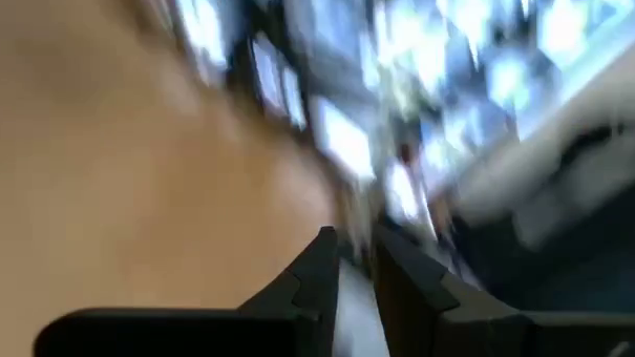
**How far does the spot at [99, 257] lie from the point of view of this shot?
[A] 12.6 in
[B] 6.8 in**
A

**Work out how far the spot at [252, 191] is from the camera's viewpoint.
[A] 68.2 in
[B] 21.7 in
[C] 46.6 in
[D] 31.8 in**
B

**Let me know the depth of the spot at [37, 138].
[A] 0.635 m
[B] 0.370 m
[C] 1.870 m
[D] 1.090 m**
B

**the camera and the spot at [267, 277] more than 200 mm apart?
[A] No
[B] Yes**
B

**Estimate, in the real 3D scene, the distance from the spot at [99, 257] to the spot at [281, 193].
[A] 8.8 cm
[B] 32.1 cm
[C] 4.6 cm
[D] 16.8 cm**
B

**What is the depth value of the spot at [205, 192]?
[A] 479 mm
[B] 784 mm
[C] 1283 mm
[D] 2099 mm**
A

